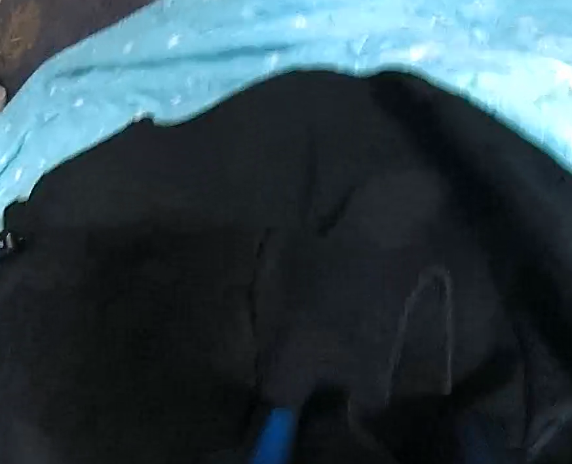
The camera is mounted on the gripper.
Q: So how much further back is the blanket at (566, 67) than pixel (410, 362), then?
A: 0.116 m
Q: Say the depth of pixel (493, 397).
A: 0.118 m
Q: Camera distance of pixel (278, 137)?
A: 0.247 m
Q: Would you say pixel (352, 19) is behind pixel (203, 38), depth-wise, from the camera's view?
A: Nope
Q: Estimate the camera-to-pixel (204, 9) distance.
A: 0.585 m
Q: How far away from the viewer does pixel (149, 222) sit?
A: 0.247 m
